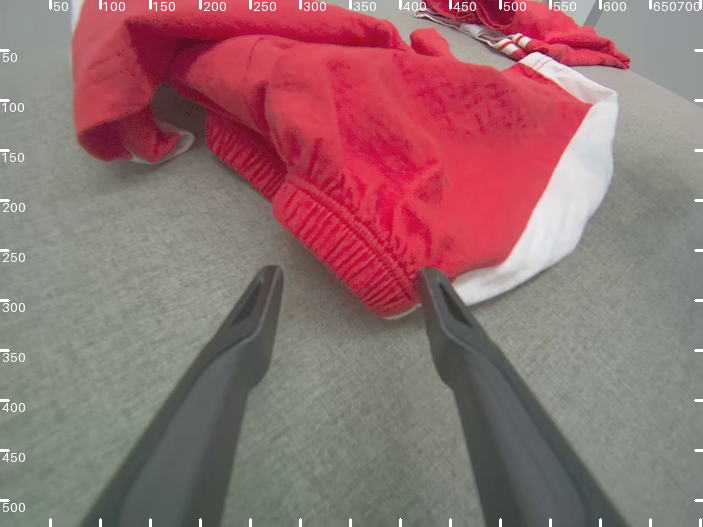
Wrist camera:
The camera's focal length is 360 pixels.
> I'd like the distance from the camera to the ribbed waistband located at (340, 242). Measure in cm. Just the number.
11.2
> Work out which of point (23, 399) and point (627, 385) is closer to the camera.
point (23, 399)
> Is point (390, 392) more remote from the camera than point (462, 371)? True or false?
True
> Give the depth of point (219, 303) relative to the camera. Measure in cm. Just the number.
12.7
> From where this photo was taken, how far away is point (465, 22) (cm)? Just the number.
37.1
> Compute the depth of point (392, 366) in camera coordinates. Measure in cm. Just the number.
12.3
